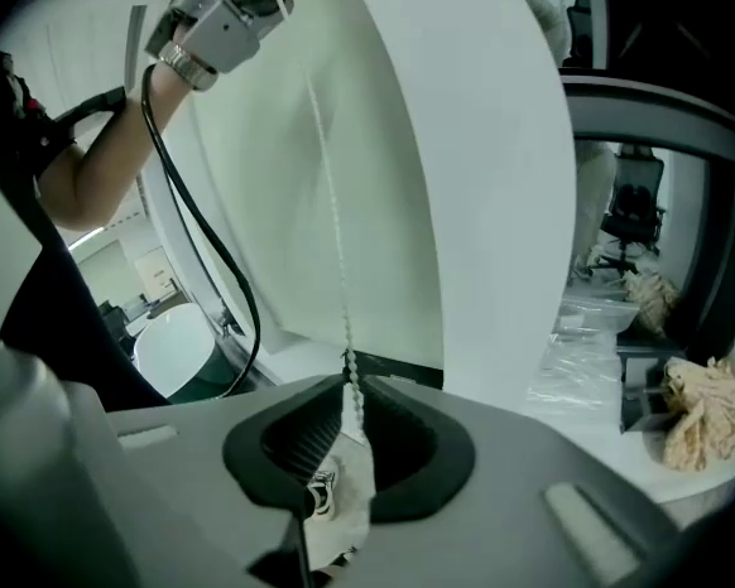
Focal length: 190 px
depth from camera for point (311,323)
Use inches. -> 26.3
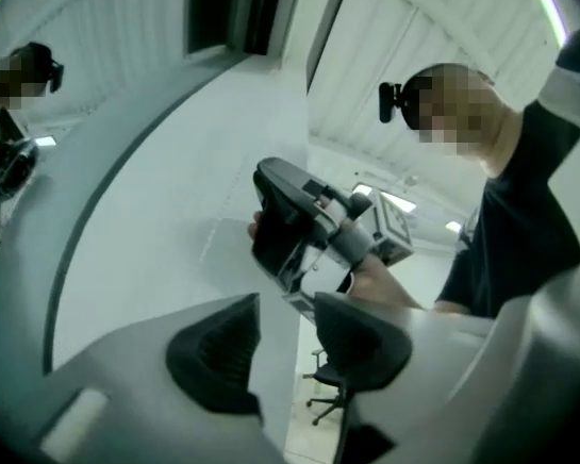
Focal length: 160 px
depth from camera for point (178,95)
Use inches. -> 11.3
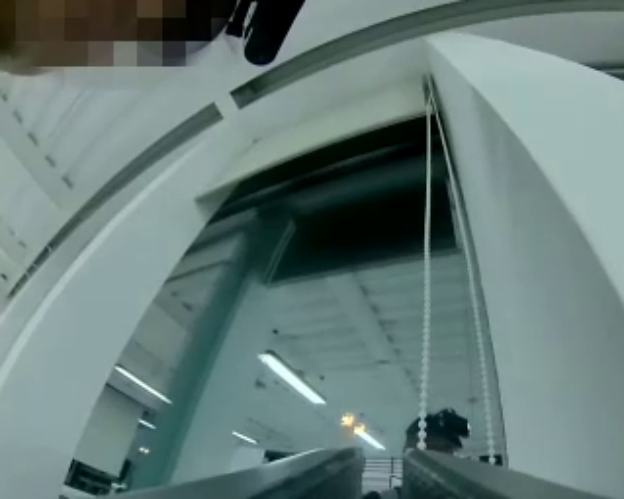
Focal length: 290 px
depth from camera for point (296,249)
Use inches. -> 48.8
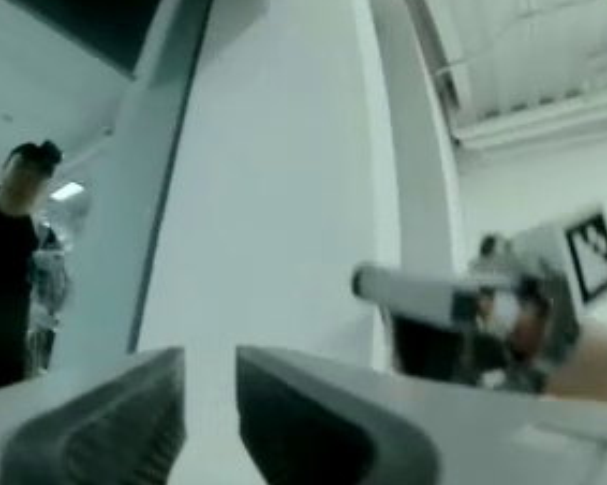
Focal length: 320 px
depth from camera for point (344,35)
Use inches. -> 15.7
